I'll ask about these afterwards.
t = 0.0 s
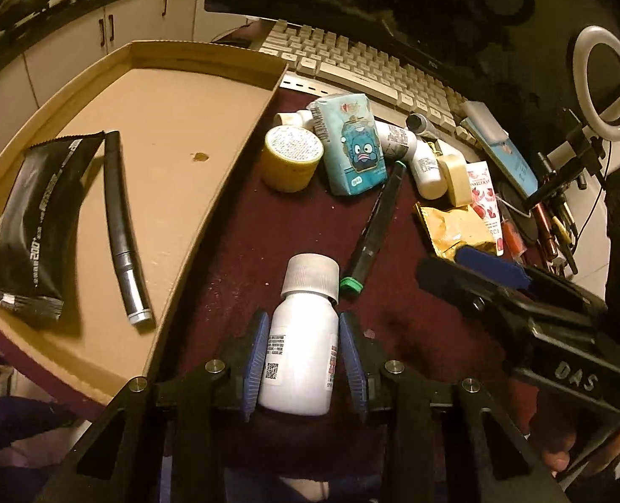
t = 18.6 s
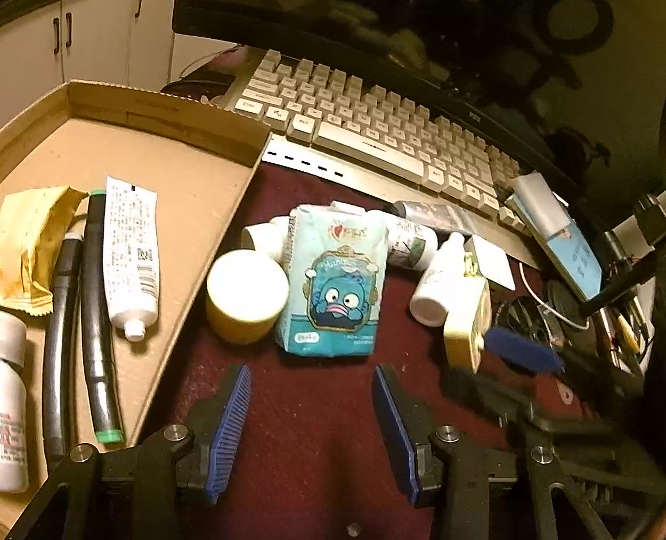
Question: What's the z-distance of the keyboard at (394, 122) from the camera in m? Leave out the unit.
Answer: 0.310

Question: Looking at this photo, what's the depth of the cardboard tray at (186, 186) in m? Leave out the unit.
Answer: 0.209

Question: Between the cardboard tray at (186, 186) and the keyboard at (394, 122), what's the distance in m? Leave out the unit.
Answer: 0.214

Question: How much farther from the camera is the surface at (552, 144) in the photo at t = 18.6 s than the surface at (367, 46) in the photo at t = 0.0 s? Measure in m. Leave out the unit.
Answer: 0.045

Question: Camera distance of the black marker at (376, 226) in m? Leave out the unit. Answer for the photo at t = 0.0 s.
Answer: 0.181

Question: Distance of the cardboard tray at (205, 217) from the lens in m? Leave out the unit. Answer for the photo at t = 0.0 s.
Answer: 0.114

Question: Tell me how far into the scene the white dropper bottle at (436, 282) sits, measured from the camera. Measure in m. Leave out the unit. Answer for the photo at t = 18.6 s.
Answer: 0.211

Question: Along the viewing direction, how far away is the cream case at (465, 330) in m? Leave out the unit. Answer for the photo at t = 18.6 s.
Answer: 0.185

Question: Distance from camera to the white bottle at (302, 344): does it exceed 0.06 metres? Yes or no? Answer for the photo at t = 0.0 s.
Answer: yes

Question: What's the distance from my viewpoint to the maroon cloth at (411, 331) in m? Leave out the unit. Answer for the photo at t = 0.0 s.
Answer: 0.163

